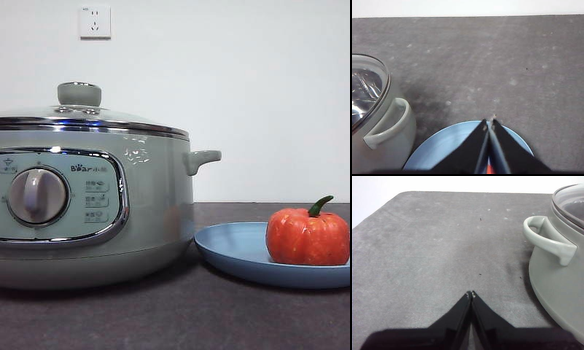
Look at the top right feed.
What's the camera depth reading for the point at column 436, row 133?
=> 402 millimetres
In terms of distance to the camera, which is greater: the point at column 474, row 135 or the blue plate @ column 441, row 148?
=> The blue plate @ column 441, row 148
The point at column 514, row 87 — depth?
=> 488 millimetres
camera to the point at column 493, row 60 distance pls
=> 577 millimetres
